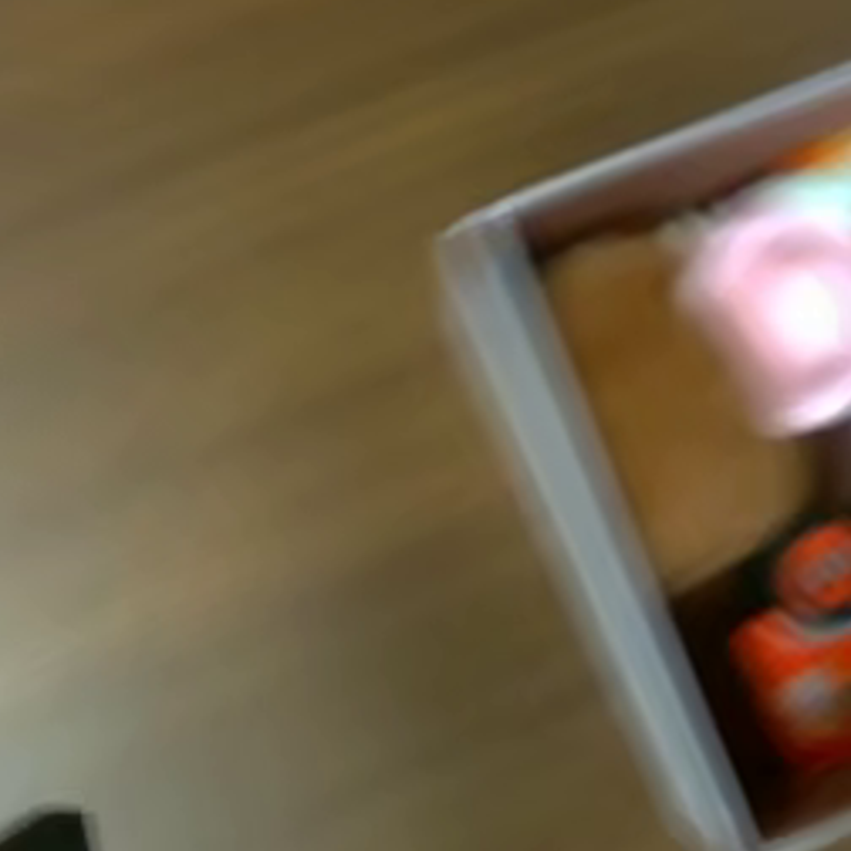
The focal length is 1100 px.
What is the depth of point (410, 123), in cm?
40.1
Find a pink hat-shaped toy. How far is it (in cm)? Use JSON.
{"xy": [788, 292], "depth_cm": 32.5}
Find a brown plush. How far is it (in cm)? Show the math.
Position in the image: (710, 477)
Opposite edges: (615, 237), (747, 552)
Span in the image = √((747 - 615)² + (552 - 237)²) = 342 px
Real span ≈ 10.0 cm
Distance from the camera = focal length · real span / span in the image = 1100 · 10.0 / 342 = 32.2 cm
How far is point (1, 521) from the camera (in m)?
0.38
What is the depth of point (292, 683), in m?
0.37
